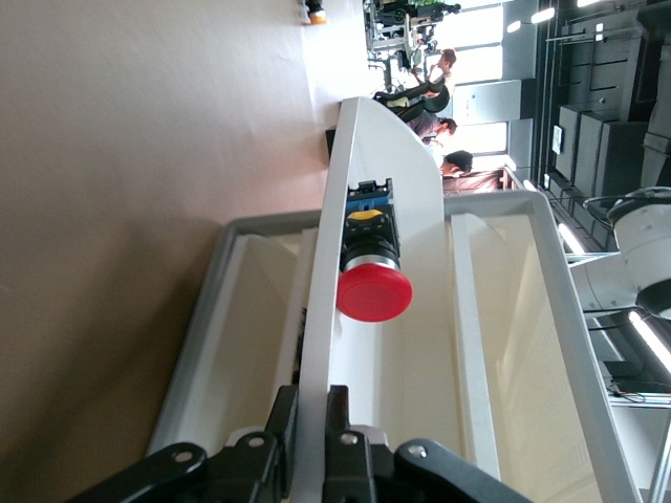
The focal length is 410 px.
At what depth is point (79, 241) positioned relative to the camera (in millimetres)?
230

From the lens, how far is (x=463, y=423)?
252mm

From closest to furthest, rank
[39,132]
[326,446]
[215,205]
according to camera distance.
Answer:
[326,446], [39,132], [215,205]

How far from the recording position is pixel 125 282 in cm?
26.2

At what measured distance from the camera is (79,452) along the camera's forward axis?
223mm

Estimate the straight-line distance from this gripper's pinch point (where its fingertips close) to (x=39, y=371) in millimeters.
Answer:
146

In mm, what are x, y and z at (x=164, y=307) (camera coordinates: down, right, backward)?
(38, -129, -300)

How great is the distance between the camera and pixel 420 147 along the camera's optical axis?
316 mm

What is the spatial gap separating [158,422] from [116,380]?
0.05 metres

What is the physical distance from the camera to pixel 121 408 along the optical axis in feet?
0.83

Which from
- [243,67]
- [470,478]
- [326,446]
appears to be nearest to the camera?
[470,478]

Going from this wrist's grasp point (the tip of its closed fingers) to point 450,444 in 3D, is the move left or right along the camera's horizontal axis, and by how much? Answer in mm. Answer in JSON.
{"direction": "right", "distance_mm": 87}

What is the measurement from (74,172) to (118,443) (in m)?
0.17

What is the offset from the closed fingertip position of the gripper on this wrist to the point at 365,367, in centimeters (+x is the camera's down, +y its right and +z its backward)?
(1.5, 2.9, -11.9)

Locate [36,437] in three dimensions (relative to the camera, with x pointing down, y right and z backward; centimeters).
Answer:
(9.0, -15.0, -20.0)

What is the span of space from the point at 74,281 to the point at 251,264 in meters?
0.17

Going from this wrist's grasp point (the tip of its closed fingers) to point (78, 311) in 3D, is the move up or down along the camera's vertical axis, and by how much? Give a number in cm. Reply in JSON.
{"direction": "up", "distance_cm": 3.1}

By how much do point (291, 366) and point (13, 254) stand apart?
0.18 m

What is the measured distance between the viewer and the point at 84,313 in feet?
0.76

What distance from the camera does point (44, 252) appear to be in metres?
0.21

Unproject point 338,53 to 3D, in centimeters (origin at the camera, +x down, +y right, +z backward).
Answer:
(-47.3, -0.2, -94.5)

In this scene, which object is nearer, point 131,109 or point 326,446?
point 326,446

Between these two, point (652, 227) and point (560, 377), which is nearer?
point (560, 377)

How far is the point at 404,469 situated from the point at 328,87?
0.84 meters

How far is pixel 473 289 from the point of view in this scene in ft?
0.98

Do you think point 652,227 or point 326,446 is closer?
point 326,446

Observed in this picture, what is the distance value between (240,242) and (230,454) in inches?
11.17
